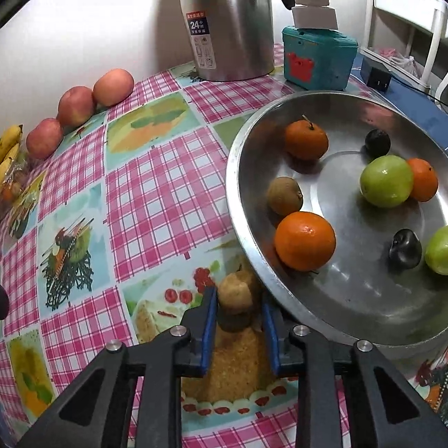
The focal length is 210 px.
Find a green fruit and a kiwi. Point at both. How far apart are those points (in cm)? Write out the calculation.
Green fruit: pixel (387, 179), depth ≈ 11.7 cm
Kiwi: pixel (284, 195), depth ≈ 13.3 cm
Difference in the image plane ≈ 7.7 cm
Depth difference = 13.3 − 11.7 = 1.6 cm
Straight-line distance = √(difference in the image plane² + depth difference²) = √(7.7² + 1.6²) = 7.9 cm
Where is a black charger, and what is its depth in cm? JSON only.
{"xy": [374, 80], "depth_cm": 21.0}
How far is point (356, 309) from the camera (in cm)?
11.7
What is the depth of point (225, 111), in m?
0.209
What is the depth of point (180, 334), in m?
0.076
